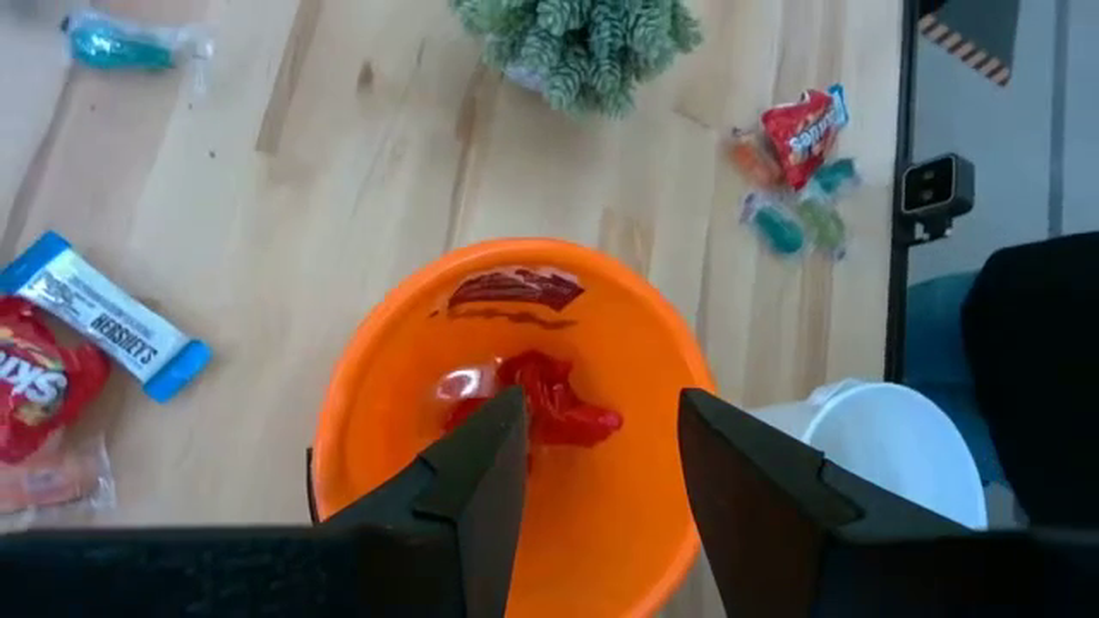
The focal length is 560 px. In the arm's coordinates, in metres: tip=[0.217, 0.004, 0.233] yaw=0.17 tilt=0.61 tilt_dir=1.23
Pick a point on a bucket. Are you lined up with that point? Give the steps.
Bucket: at (512, 297)
Spot straight below the gripper: (442, 413)
Gap right in the image ≈ 0.019 m
Gap up in the image ≈ 0.054 m
Image right, in the arm's axes = (cos(yaw), sin(yaw)) = (cos(0.17), sin(0.17)) = (0.986, 0.169)
Image up, in the arm's axes = (-sin(yaw), cos(yaw)) = (-0.169, 0.986)
Move = gap right · image right + gap up · image up = 0.019 · (0.986, 0.169) + 0.054 · (-0.169, 0.986) = (0.010, 0.056) m
Target = tip + move = (0.217, 0.004) + (0.010, 0.056) = (0.227, 0.060) m
Distance to move = √(0.010² + 0.056²) = 0.057 m
Lined up (within 0.02 m)? 0.057 ≥ 0.02, so no
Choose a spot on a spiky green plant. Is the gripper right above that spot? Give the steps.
Spiky green plant: at (593, 45)
Spot straight below the gripper: (442, 413)
Gap right in the image ≈ 0.057 m
Gap up in the image ≈ 0.189 m
Image right, in the arm's axes = (cos(yaw), sin(yaw)) = (cos(0.17), sin(0.17)) = (0.986, 0.169)
Image up, in the arm's axes = (-sin(yaw), cos(yaw)) = (-0.169, 0.986)
Move = gap right · image right + gap up · image up = 0.057 · (0.986, 0.169) + 0.189 · (-0.169, 0.986) = (0.024, 0.196) m
Target = tip + move = (0.217, 0.004) + (0.024, 0.196) = (0.241, 0.200) m
Distance to move = √(0.024² + 0.196²) = 0.197 m
Lined up (within 0.02 m)? 0.197 ≥ 0.02, so no
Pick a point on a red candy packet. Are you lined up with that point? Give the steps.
Red candy packet: at (55, 375)
Spot straight below the gripper: (442, 413)
Gap right in the image ≈ -0.182 m
Gap up in the image ≈ 0.017 m
Image right, in the arm's axes = (cos(yaw), sin(yaw)) = (cos(0.17), sin(0.17)) = (0.986, 0.169)
Image up, in the arm's axes = (-sin(yaw), cos(yaw)) = (-0.169, 0.986)
Move = gap right · image right + gap up · image up = -0.182 · (0.986, 0.169) + 0.017 · (-0.169, 0.986) = (-0.182, -0.014) m
Target = tip + move = (0.217, 0.004) + (-0.182, -0.014) = (0.035, -0.010) m
Distance to move = √((-0.182)² + (-0.014)²) = 0.183 m
Lined up (within 0.02 m)? 0.183 ≥ 0.02, so no
